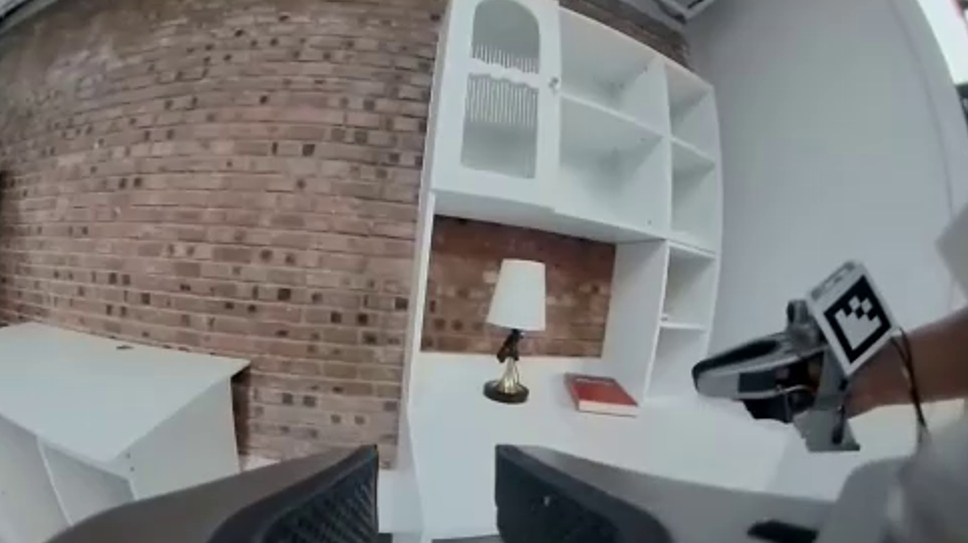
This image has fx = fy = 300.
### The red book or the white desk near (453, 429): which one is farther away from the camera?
red book

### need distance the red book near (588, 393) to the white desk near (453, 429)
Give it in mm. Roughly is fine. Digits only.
440

